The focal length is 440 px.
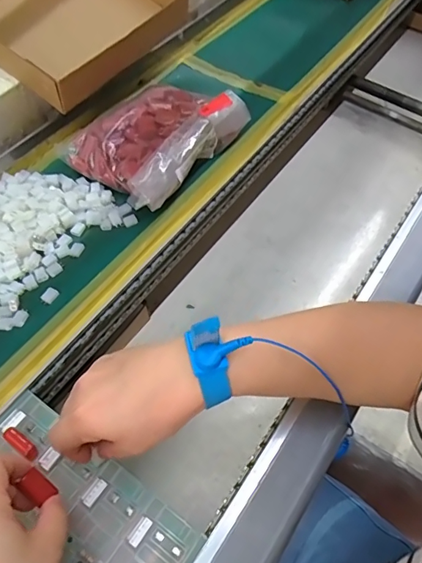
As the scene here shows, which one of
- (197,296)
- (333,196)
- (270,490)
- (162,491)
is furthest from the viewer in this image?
(333,196)

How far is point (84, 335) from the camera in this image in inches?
16.17

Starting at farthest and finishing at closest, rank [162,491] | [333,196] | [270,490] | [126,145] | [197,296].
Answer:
[333,196] > [197,296] > [126,145] > [162,491] > [270,490]

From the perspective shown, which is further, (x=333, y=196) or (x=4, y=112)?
(x=333, y=196)

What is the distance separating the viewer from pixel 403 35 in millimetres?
876

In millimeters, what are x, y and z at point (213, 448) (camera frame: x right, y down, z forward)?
(2, 171, 454)

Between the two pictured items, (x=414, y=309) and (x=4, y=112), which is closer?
(x=414, y=309)

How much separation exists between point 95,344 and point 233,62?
479 millimetres

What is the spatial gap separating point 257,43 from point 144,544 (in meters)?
0.656

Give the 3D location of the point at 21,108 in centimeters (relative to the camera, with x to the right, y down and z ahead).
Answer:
(-22.1, -20.2, 52.0)

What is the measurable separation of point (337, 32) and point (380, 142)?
17.6cm

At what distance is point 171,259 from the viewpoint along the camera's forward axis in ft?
1.602

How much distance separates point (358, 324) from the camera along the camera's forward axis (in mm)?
340

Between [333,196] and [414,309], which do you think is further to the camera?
[333,196]

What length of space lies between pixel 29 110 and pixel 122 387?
0.396m

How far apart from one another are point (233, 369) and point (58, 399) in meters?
0.203

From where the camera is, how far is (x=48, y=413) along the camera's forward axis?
1.214ft

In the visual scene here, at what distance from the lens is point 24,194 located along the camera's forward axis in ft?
1.527

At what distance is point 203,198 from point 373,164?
317mm

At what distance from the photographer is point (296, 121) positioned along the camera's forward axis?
22.89 inches

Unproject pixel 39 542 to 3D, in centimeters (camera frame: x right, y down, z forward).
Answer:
(-9.7, 14.8, 25.3)

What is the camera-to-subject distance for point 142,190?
0.423 metres

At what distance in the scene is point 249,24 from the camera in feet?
2.194
